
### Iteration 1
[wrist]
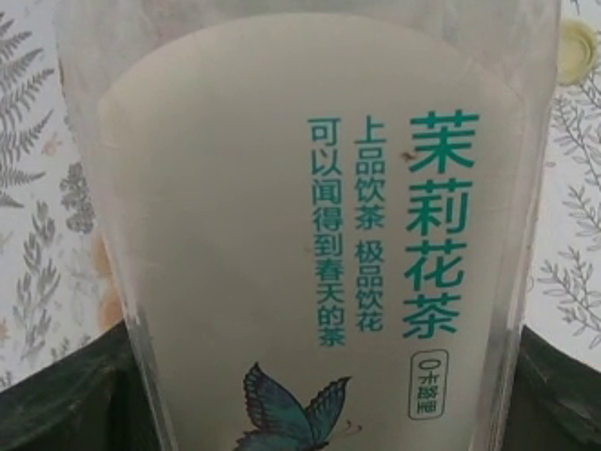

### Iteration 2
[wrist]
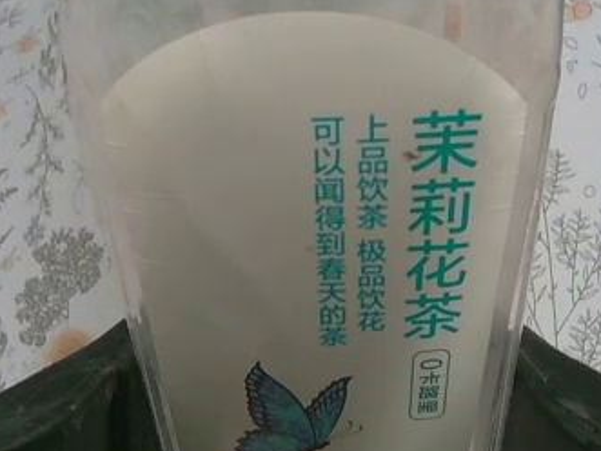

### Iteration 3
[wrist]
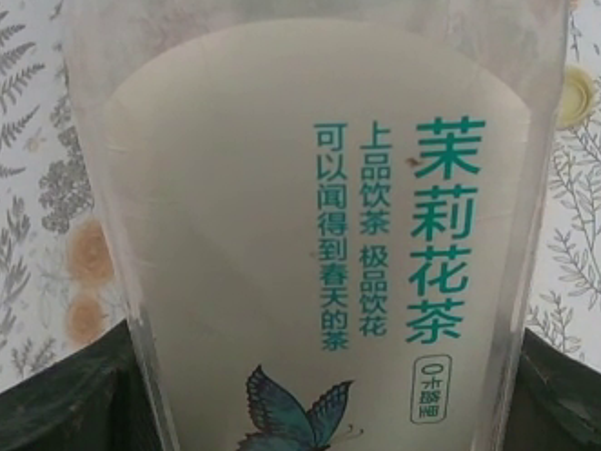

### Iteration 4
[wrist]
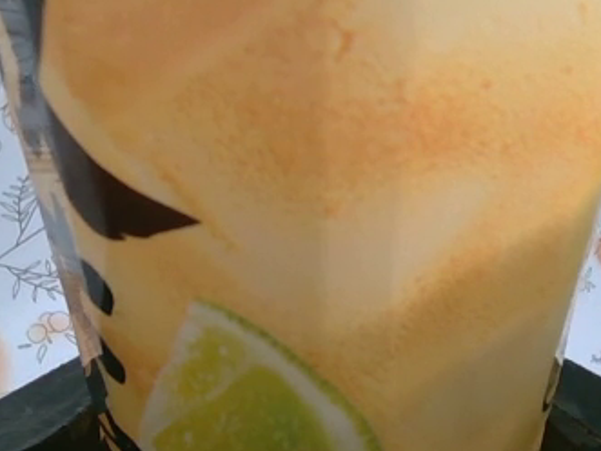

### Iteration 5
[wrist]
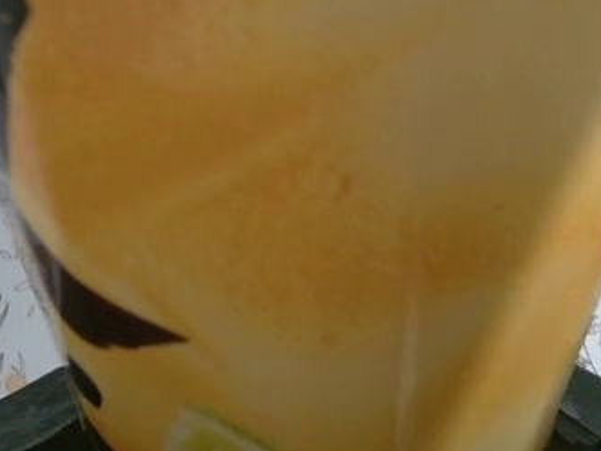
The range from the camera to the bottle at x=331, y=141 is 55 mm.
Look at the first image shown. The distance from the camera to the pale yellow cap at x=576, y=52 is 353 mm.
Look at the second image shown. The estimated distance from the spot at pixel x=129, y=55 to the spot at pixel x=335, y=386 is 47 mm.
